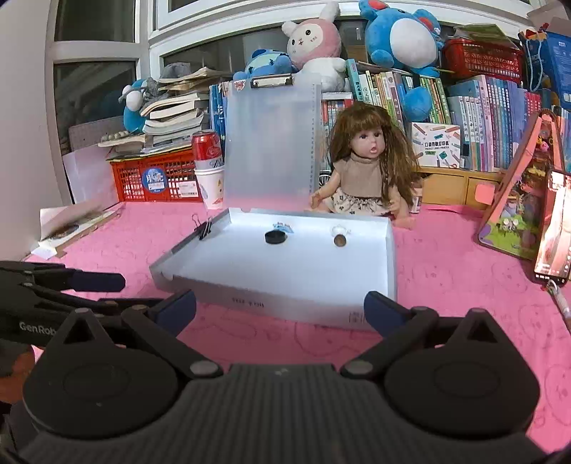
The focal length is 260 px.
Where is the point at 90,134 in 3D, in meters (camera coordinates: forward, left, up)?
(0.652, 0.615, 0.297)

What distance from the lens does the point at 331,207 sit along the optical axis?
540mm

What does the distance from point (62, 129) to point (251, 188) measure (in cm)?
63.6

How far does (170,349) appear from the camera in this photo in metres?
0.061

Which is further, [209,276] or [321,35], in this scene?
[321,35]

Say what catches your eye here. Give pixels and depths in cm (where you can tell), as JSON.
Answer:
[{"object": "phone", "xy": [555, 228]}, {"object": "black round puck", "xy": [275, 236], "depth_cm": 43.5}, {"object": "black binder clip", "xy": [203, 228], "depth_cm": 43.5}, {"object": "doll", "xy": [363, 164], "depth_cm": 49.2}, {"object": "clear ring", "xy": [339, 230]}, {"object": "shallow translucent white box", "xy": [199, 282], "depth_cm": 29.3}]

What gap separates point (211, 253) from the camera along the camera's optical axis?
41.3 cm

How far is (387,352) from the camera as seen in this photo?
61mm

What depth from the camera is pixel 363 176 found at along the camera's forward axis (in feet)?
1.643

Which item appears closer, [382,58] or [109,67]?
[382,58]

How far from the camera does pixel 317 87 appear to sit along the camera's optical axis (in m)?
0.520

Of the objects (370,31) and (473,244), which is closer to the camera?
(473,244)

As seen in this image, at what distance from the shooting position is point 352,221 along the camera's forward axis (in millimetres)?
444

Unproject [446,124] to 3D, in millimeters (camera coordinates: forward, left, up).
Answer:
(482, -368, 230)

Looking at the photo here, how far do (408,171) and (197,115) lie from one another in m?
0.503

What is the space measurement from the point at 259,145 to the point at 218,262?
0.309m

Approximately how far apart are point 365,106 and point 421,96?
0.151 meters

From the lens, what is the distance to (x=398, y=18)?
1.444 ft
